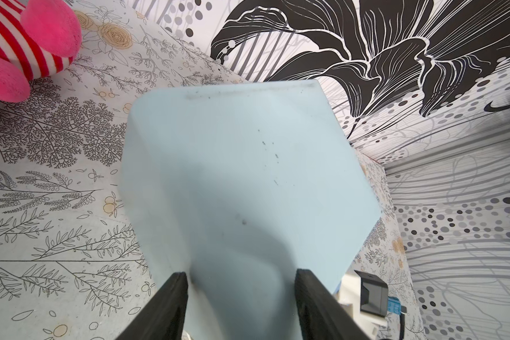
Give the horizontal offset in the image from the fingertips to the pink plush toy seen at (x=13, y=46). [cm] 18 centimeters left
What forward distance along the tool axis separates the fingertips from the pink plush toy seen at (x=13, y=46)? [cm] 12 centimeters
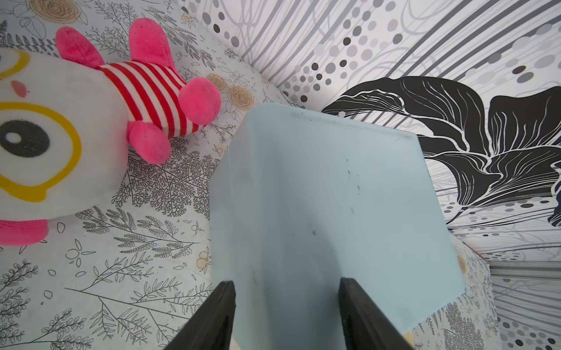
Give the horizontal offset in the image from the fingertips to the pale-blue drawer chest seen at (x=318, y=197). [cm] 2 centimeters right
What forward distance along the tool axis separates the fingertips from the white plush toy seen at (x=145, y=96)? [cm] 12 centimeters
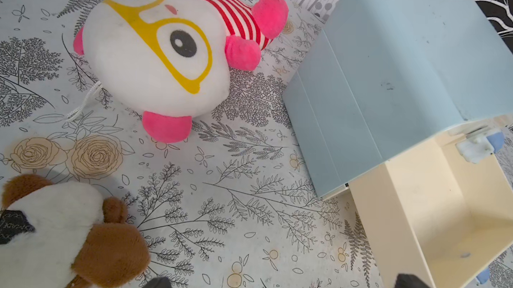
Give the horizontal offset in the image from the fingertips to the pale-blue mini chest seen at (x=398, y=55). [cm] 8 centimeters right
What forward distance along the tool axis separates the fingertips from the pale-blue mini chest seen at (x=398, y=55)? [cm] 12 centimeters
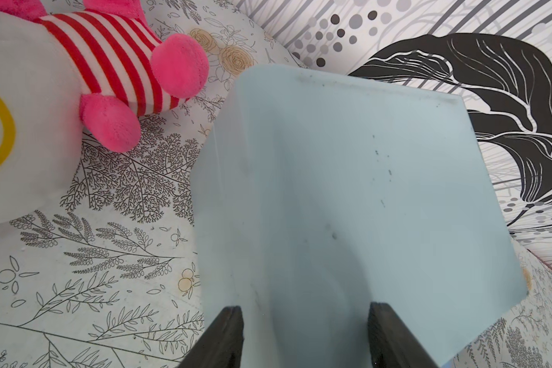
Give the horizontal offset in the image from the fingertips to the pink-and-white plush seen at (x=6, y=94). [cm] 15 centimeters left
What forward distance along the tool axis separates the fingertips from the pink-and-white plush seen at (x=6, y=94)? [cm] 7 centimeters
